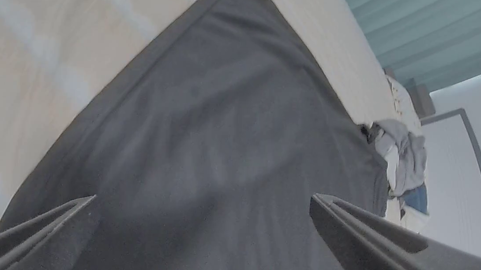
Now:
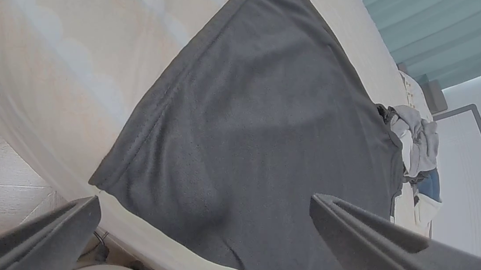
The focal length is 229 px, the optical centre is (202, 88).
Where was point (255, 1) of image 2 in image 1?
[203, 26]
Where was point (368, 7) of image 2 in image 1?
[354, 10]
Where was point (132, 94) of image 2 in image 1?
[10, 180]
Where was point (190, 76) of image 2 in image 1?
[87, 150]
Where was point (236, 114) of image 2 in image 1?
[153, 190]
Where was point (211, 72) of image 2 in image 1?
[118, 140]
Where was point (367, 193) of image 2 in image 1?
hidden
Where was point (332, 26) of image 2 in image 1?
[309, 41]
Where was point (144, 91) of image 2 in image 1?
[25, 175]
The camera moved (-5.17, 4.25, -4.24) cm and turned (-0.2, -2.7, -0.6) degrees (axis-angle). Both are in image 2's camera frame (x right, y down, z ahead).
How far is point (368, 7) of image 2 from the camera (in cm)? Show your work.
Same point in image 1: (354, 10)
Lens distortion: too large to triangulate
Depth by eye: about 134.5 cm
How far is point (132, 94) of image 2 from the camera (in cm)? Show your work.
Same point in image 1: (10, 180)
Lens distortion: too large to triangulate
Depth by eye: about 13.9 cm
